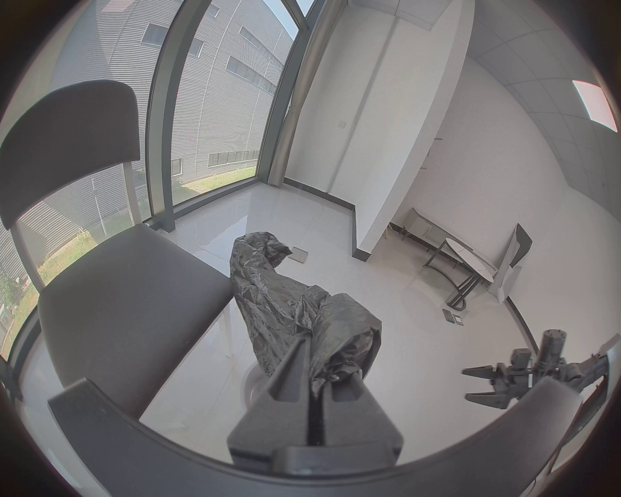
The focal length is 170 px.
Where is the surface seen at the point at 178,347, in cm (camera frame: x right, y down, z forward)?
(-19.5, 14.6, 18.5)

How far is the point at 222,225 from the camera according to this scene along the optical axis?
1.142 meters

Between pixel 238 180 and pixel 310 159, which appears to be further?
pixel 310 159

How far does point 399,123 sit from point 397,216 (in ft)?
4.268

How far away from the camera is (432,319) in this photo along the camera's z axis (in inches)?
42.40

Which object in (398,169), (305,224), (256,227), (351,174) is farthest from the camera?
(351,174)

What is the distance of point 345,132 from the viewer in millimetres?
1878

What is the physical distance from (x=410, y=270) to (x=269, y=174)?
2040 millimetres

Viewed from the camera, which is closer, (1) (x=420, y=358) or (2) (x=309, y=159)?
(1) (x=420, y=358)

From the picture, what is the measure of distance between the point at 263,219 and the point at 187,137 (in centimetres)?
87.1

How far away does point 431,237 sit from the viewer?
6.629 ft

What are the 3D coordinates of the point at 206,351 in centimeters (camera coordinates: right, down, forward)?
(-39.9, 39.2, 51.5)

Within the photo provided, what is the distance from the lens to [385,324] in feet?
3.016

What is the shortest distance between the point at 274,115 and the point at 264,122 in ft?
0.518

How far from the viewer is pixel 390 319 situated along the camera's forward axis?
960mm

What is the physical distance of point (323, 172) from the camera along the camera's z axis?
221.7 centimetres

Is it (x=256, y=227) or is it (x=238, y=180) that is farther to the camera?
(x=238, y=180)

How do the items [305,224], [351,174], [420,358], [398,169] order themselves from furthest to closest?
[351,174] > [305,224] > [398,169] > [420,358]

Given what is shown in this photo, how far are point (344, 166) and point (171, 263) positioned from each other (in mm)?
2295

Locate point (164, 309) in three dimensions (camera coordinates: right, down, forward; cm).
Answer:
(-24.2, 10.0, 21.3)

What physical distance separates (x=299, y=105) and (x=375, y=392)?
2589 millimetres

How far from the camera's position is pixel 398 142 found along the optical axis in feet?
3.971

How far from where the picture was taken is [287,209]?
5.588ft
